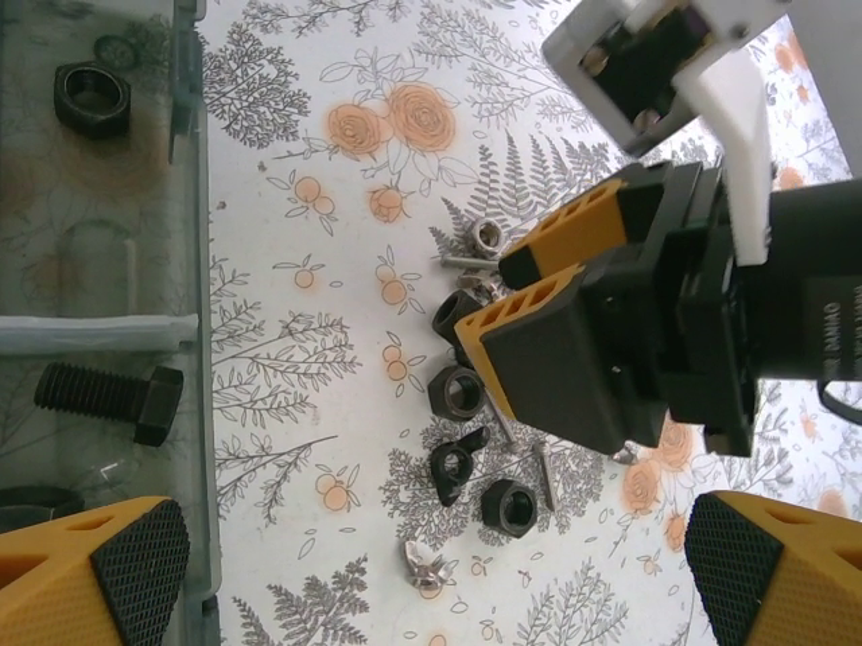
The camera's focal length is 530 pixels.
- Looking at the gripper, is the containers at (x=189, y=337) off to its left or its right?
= left
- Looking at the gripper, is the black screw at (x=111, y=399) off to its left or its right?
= left
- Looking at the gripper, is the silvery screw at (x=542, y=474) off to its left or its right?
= right
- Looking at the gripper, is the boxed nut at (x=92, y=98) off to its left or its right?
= left
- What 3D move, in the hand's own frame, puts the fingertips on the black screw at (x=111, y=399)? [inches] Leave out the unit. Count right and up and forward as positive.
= [-4.1, -1.0, 2.9]
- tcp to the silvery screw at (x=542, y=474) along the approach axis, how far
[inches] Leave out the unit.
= 5.6
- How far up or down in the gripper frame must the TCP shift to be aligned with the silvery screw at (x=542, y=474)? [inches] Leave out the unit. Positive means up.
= -4.5
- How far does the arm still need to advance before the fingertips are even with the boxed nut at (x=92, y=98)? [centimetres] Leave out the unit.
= 14.3
